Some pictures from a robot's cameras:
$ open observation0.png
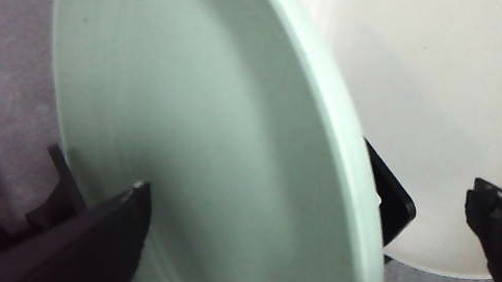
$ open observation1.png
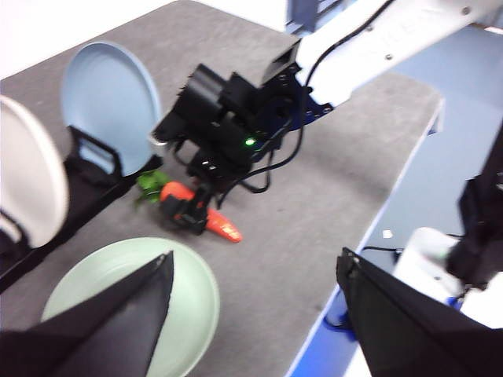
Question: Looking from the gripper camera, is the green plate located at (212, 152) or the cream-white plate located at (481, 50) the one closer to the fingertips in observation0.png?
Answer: the green plate

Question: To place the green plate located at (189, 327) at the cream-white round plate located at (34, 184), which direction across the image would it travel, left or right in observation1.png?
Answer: left

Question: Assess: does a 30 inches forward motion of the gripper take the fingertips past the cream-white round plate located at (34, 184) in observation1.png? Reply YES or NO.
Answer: YES

